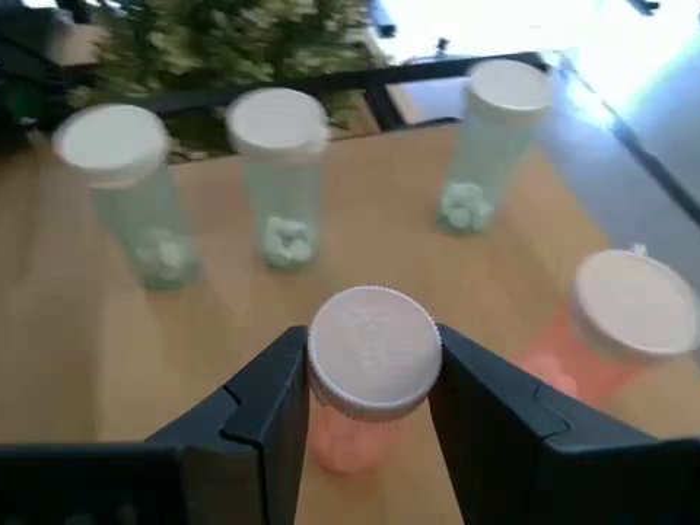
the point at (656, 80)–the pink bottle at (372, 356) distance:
2.43 m
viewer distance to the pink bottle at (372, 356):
0.09 m
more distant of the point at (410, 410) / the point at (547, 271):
the point at (547, 271)
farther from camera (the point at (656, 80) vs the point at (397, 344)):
the point at (656, 80)
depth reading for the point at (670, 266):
1.44 m
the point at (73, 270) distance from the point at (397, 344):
0.33 m
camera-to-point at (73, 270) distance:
0.34 m
